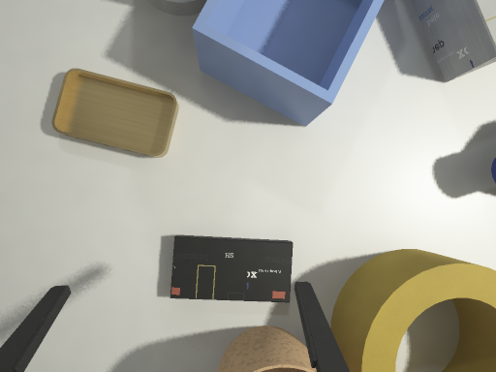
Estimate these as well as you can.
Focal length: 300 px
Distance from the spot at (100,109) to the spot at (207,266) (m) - 0.13 m
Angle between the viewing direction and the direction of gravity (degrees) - 5°
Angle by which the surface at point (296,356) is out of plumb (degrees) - 2°
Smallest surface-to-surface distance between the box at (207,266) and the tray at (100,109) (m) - 0.05 m
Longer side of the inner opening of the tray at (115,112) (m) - 0.07 m
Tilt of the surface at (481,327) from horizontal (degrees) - 90°
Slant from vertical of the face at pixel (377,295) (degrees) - 0°
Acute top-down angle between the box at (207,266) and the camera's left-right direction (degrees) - 4°
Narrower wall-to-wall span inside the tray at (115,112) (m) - 0.04 m
